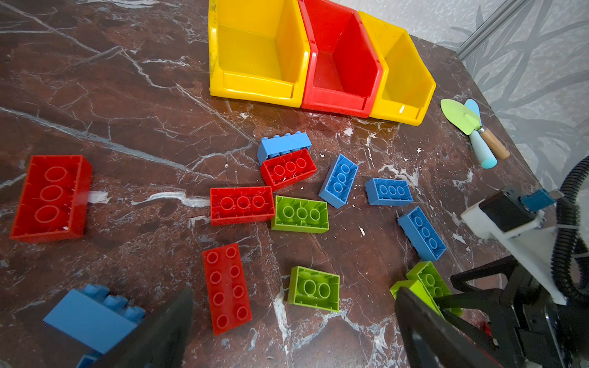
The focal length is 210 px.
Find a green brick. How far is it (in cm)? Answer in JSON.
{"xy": [313, 290], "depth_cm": 20.5}
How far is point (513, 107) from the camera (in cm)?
61.2
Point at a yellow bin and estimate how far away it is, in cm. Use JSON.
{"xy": [258, 44], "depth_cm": 35.4}
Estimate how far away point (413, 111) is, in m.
0.367
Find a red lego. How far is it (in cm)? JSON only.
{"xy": [224, 269], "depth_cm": 18.7}
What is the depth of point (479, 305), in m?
0.201
